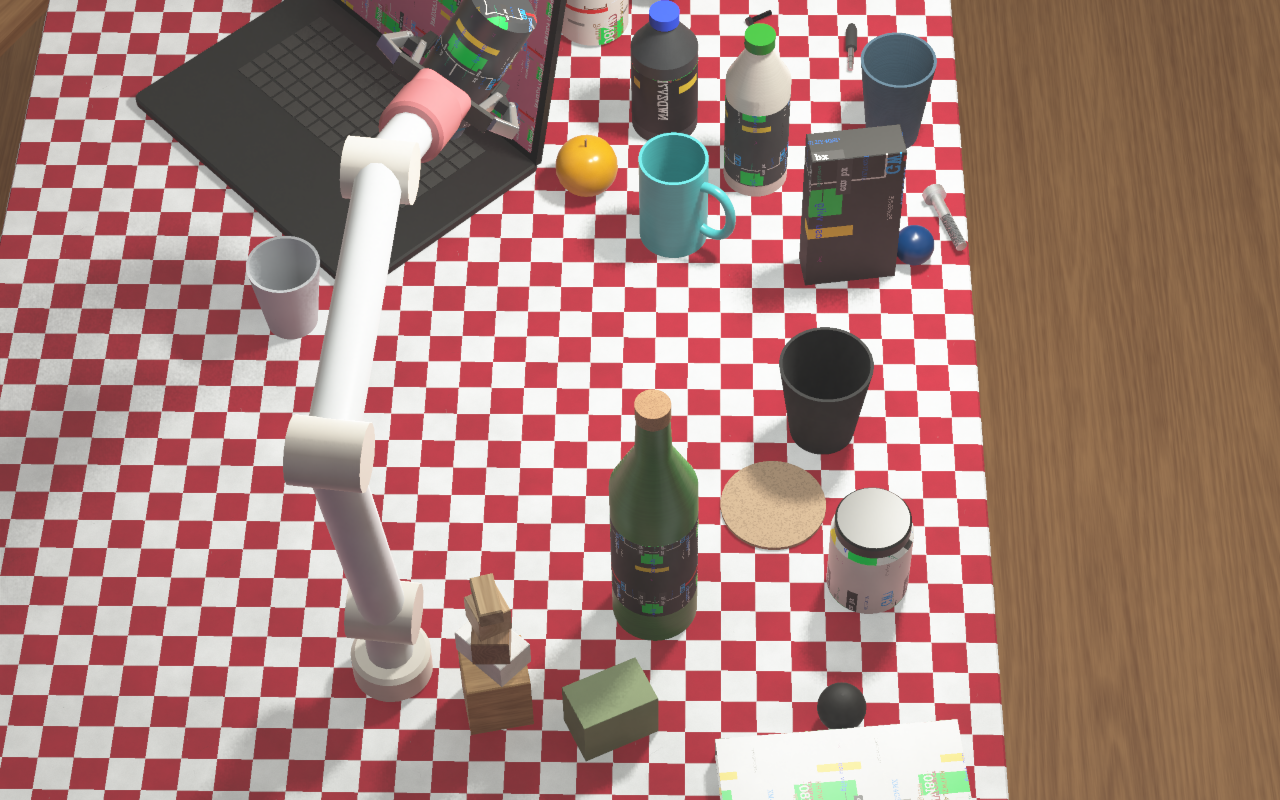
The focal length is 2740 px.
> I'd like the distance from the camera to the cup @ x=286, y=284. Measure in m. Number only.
2.65
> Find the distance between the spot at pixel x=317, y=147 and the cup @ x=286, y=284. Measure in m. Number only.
0.19
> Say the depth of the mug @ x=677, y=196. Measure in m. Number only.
2.63
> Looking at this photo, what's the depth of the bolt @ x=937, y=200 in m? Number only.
2.72
